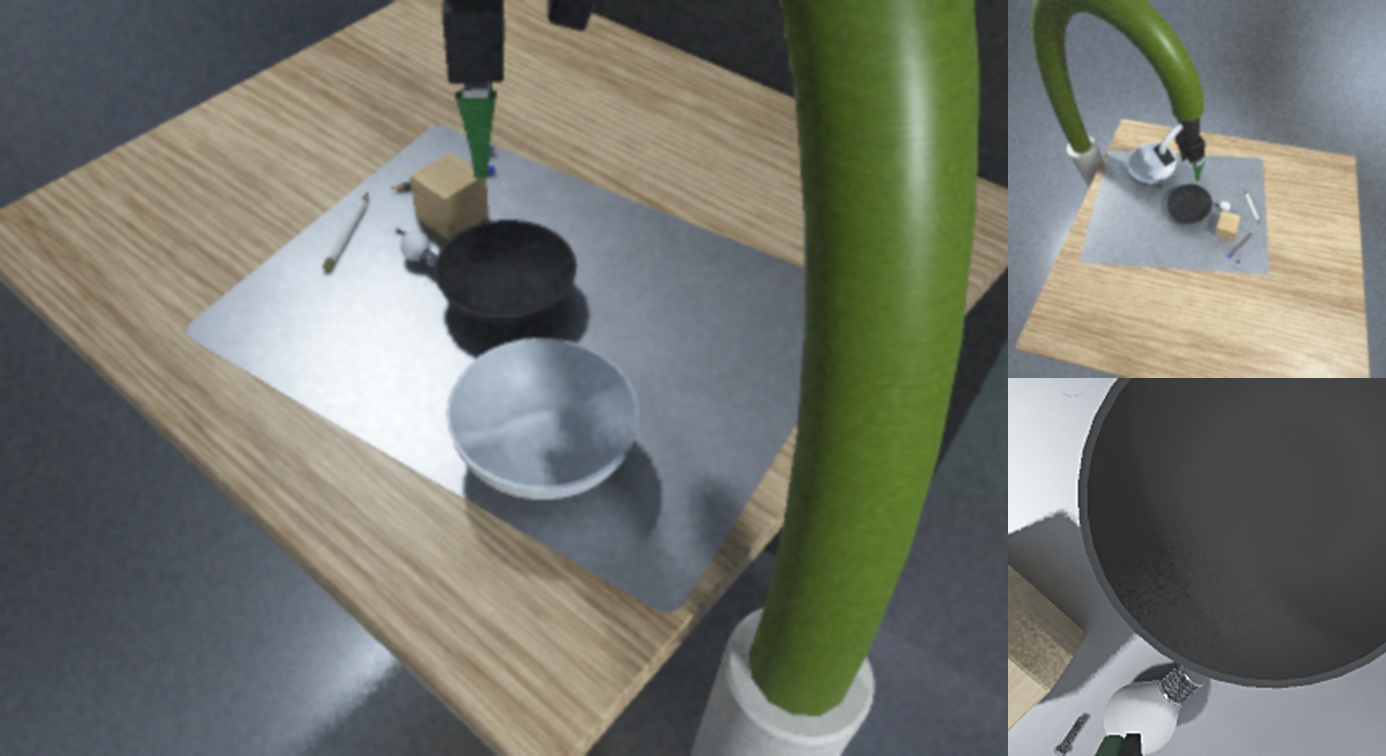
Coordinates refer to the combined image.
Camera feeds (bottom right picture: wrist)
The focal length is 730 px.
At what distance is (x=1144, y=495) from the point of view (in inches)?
10.09

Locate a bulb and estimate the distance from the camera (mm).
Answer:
[1151,708], 267 mm

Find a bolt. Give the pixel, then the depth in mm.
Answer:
(1068, 739), 295 mm

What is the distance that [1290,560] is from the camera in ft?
0.870

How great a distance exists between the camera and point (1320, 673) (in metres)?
0.244

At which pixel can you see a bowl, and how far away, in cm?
(1273, 495), 25.9 cm

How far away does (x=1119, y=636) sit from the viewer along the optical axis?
0.934ft
